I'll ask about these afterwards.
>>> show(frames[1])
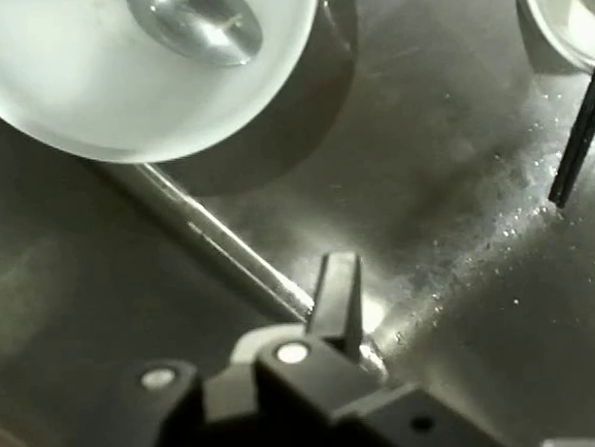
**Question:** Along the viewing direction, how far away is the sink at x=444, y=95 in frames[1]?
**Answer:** Approximately 0.391 m

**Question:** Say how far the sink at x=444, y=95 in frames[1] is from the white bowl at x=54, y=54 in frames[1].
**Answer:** Approximately 0.186 m

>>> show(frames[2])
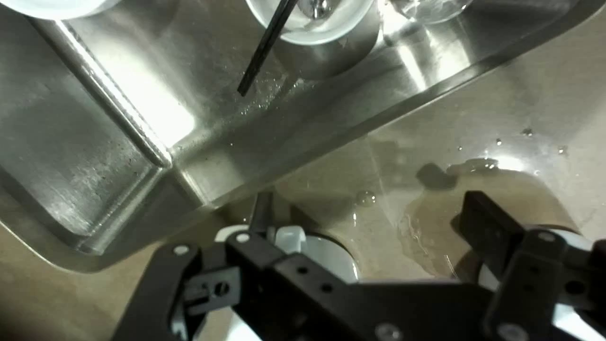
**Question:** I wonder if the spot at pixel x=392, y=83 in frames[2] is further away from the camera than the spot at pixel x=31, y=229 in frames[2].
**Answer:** Yes

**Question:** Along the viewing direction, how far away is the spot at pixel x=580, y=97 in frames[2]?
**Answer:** Approximately 0.190 m

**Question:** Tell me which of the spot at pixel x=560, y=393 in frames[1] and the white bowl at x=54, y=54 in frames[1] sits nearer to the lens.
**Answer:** The white bowl at x=54, y=54 in frames[1]

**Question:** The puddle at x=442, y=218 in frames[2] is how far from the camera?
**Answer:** Approximately 0.228 m

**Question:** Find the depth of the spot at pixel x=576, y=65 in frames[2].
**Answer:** Approximately 0.182 m

